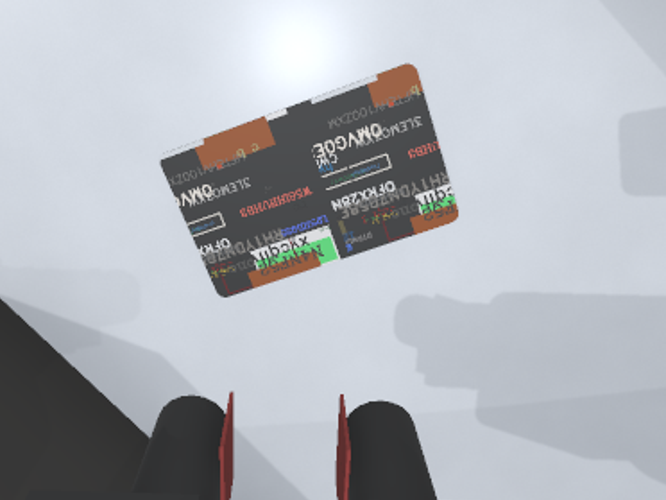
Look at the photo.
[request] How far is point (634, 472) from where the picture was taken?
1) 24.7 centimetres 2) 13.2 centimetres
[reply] 1) 24.7 centimetres
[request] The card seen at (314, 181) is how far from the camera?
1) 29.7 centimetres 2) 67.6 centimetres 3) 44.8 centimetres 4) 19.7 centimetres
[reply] 4) 19.7 centimetres
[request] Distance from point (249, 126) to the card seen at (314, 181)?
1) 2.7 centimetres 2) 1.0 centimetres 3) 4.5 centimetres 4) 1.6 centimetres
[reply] 1) 2.7 centimetres
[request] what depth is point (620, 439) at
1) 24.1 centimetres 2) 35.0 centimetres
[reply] 1) 24.1 centimetres
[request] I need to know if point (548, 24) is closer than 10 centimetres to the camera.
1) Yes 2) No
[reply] 2) No
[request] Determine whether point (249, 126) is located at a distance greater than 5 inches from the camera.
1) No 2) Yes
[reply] 2) Yes
